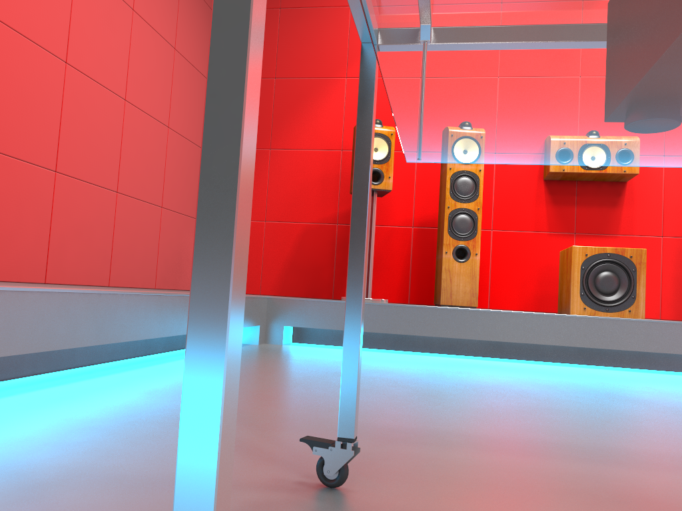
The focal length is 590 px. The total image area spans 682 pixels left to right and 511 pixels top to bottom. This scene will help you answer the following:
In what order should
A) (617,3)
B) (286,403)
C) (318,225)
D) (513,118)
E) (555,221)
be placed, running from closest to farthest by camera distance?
(617,3) → (513,118) → (286,403) → (555,221) → (318,225)

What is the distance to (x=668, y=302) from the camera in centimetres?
353

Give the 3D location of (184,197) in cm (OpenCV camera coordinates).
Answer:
(-104, -38, 391)

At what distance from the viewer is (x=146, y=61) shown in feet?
11.0

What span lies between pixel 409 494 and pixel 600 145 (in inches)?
21.0

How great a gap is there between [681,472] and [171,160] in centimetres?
329

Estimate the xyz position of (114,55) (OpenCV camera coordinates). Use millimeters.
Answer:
(-1165, -1028, 3035)

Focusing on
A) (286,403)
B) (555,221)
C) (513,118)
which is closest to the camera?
(513,118)

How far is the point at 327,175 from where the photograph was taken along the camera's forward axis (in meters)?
3.96

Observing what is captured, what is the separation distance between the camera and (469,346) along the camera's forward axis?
314cm

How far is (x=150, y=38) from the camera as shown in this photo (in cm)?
339

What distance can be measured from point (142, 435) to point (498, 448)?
671 mm

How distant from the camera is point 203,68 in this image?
4108mm

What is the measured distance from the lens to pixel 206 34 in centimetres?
412

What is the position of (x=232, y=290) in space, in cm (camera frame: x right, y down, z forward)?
(-6, 2, 33)

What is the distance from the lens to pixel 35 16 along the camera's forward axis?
8.07 feet

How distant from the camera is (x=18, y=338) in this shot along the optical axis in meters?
1.32

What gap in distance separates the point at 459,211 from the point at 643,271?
0.97 meters

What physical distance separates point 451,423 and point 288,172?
2.89 meters

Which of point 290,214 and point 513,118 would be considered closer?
point 513,118

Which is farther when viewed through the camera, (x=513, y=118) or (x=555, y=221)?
(x=555, y=221)

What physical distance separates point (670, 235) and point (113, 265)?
3220 millimetres

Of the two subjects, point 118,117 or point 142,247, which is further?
point 142,247
